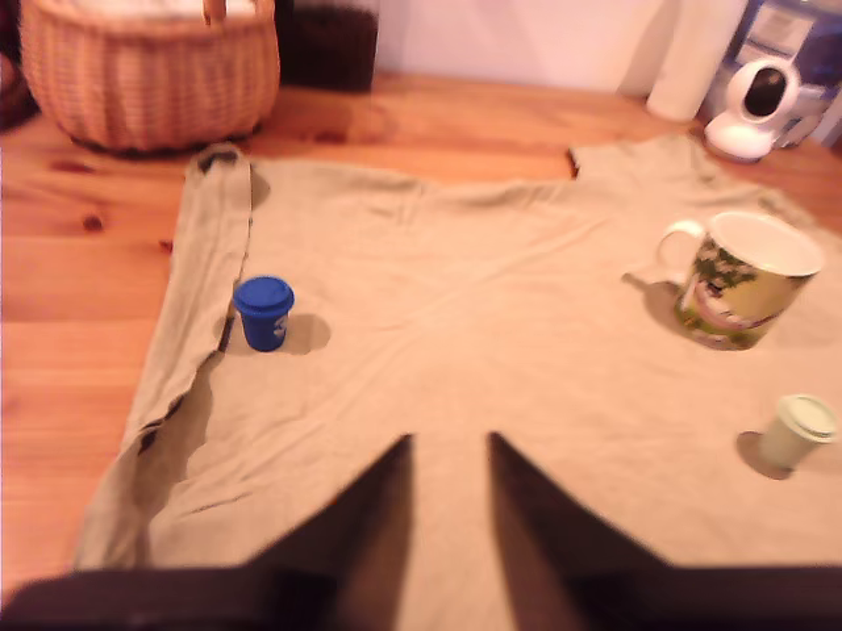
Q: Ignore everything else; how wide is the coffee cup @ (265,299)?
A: approx. 3.1cm
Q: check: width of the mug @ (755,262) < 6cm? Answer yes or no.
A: no
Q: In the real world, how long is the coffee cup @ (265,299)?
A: approx. 4.5cm
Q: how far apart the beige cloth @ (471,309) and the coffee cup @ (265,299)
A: approx. 15.8cm
